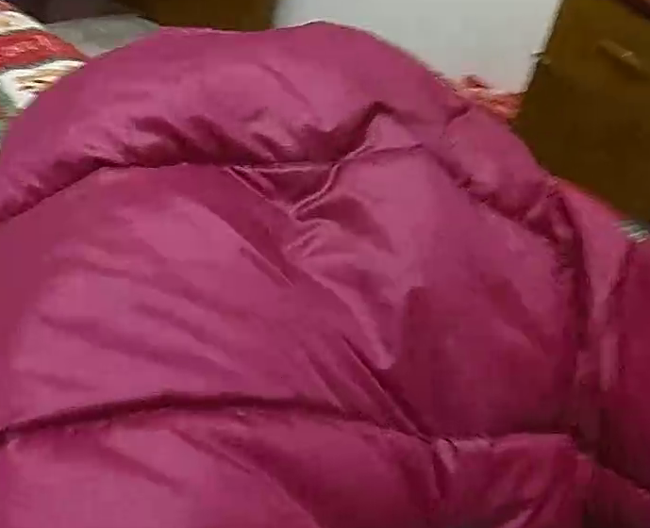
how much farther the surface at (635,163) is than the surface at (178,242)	81 centimetres
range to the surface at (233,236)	10 centimetres
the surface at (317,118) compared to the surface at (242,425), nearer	The surface at (242,425)
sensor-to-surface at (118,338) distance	9 centimetres
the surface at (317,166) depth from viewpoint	12 centimetres
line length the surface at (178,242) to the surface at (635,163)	101 centimetres
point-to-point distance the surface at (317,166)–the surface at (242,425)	6 centimetres
